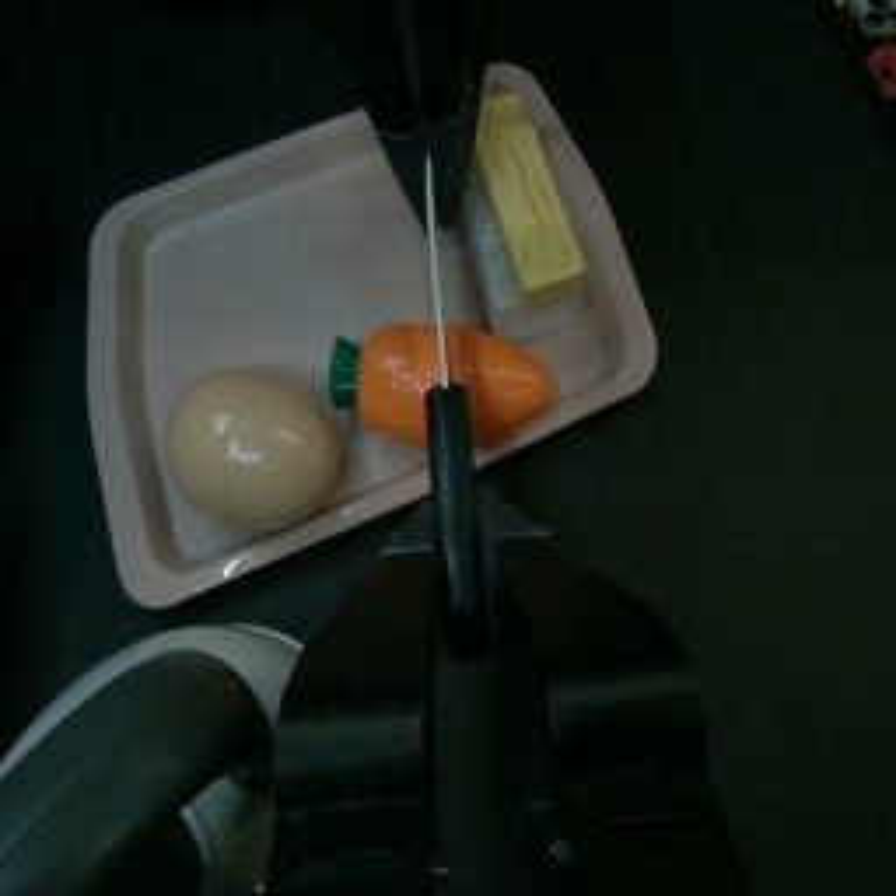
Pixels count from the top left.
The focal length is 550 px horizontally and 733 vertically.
- camera to the egg distance pls
- About 192 mm.
- Quick check: how far is the egg @ (246, 449) from the carrot @ (390, 379)?
- Straight line: 55 mm.
- please estimate depth for the carrot
- Roughly 206 mm from the viewpoint.
- How long is the egg physically?
- It's 61 mm long.
